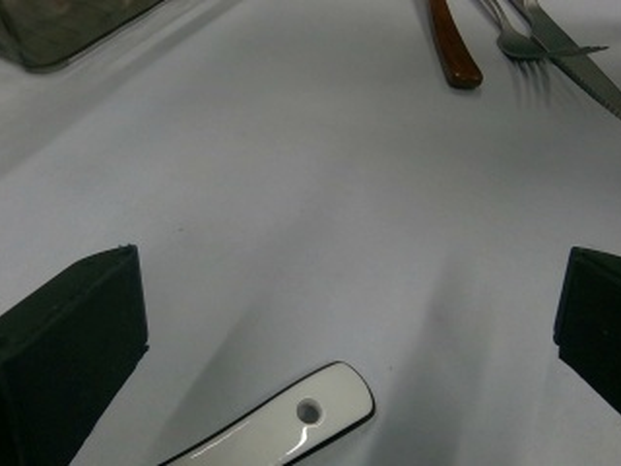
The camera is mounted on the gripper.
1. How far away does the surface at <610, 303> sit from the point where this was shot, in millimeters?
69 millimeters from the camera.
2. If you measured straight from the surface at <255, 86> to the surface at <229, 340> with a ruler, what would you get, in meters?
I'd say 0.121 meters.
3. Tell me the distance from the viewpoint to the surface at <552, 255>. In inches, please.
Maybe 6.1 inches.
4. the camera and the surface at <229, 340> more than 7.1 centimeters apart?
yep
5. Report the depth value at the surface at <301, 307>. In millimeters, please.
132 millimeters, roughly.
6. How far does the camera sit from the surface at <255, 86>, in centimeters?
It's about 19.3 centimeters away.
